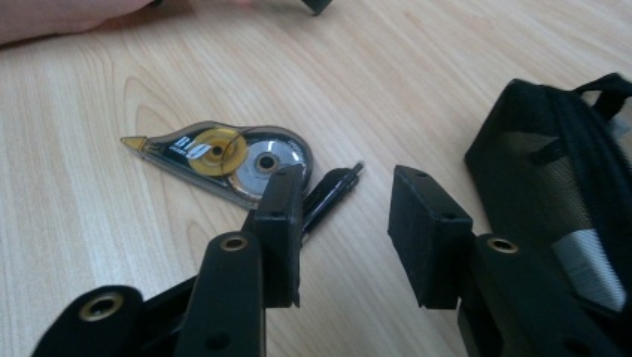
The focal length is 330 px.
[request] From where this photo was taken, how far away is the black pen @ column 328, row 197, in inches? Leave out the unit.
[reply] 6.5
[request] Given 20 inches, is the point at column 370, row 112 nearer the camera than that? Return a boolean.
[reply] true
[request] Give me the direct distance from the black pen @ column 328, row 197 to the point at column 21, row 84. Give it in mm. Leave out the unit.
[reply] 207
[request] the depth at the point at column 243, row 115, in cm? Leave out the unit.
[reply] 20.2
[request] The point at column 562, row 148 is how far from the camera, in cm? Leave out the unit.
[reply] 11.6
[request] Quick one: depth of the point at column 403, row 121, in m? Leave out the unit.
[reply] 0.210
